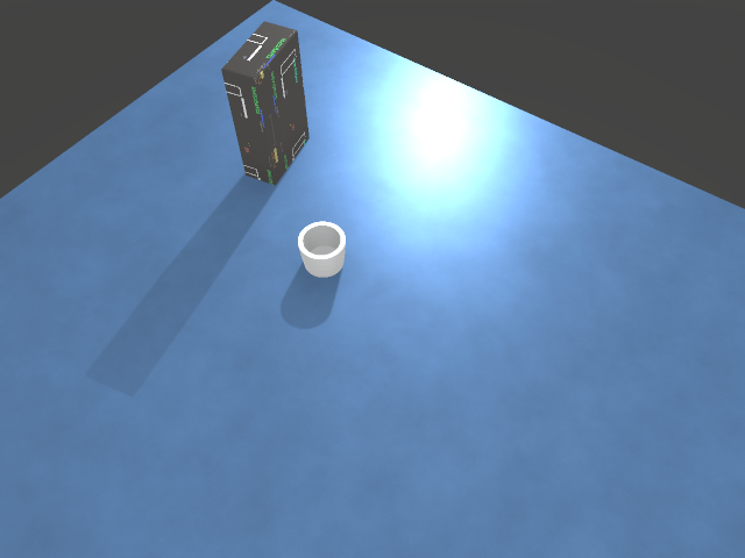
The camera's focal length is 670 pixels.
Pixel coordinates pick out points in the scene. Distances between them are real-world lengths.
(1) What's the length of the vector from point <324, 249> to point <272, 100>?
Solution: 14 cm
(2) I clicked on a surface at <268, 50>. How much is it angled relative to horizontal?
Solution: 0 deg
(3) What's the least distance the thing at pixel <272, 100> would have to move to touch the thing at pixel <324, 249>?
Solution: 8 cm
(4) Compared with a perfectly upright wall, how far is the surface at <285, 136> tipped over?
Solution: 0 deg
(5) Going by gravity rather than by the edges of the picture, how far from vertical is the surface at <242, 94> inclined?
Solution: 0 deg
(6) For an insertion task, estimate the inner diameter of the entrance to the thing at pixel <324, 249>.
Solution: 3 cm
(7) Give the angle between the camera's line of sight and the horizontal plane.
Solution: 55 deg
